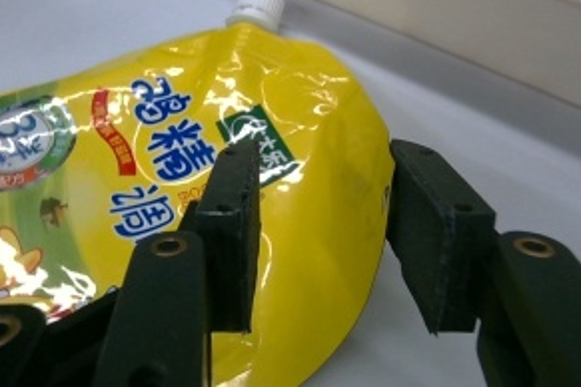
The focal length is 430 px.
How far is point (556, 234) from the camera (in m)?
0.133
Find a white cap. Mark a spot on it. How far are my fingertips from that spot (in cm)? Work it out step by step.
Where the fingertips would meet: pixel (320, 180), depth ≈ 11.2 cm
White cap: pixel (260, 6), depth ≈ 17.6 cm
Forward = object depth − fingertip depth = 17.6 − 11.2 = 6.4 cm
Right of the fingertips ≈ -1.9 cm
Down from the fingertips ≈ -6.6 cm
Total distance = √(forward² + right² + down²) = √(6.4² + (-1.9)² + (-6.6)²) = 9.4 cm
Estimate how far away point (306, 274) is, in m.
0.109
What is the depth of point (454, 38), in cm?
15.9
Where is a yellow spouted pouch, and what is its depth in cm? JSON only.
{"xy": [20, 184], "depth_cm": 14.6}
